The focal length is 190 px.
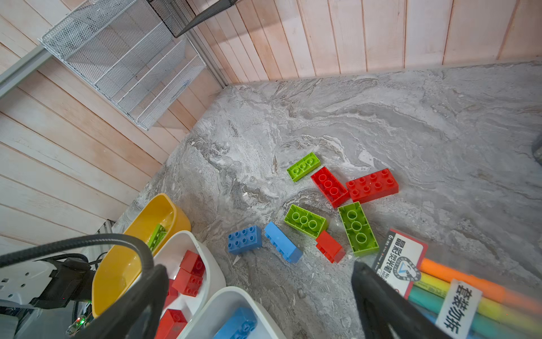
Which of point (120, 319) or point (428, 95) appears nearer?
point (120, 319)

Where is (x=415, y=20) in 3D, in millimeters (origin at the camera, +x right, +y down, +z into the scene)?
(303, -261, 363)

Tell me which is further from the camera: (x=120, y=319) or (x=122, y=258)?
(x=122, y=258)

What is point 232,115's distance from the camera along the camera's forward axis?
0.68 metres

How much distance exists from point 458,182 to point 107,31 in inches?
35.04

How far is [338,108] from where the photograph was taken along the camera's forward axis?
17.19 inches

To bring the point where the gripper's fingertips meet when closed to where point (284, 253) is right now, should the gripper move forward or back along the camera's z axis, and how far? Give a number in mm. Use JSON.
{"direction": "forward", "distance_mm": 193}

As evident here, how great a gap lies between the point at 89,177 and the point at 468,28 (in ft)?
3.48

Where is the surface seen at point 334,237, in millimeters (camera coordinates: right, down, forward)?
(119, 104, 293)

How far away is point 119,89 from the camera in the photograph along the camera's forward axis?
63.0cm

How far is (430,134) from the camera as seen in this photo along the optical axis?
11.94 inches

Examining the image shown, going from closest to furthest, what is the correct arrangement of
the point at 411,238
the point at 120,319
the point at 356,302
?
the point at 120,319, the point at 356,302, the point at 411,238

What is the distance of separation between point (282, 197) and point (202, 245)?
0.577 ft

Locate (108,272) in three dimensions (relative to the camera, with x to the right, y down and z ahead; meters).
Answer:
(-0.369, 0.249, 0.471)

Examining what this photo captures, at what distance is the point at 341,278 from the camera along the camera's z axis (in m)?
0.26

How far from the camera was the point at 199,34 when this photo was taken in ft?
2.55

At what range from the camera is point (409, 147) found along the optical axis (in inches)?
12.16

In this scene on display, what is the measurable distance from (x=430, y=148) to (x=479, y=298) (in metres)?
0.19

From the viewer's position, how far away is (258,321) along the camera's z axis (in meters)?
0.28

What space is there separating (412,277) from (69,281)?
624 mm

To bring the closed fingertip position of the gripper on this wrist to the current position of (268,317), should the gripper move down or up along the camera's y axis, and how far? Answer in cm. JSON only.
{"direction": "down", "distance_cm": 13.2}

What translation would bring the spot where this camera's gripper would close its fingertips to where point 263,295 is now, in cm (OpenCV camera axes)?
(1.0, 14.1, 20.6)

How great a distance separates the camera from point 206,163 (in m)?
0.60

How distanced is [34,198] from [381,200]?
0.95 m

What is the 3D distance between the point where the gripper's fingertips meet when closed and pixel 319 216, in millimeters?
227

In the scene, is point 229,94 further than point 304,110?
Yes

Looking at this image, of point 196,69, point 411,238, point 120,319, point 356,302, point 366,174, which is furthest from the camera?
point 196,69
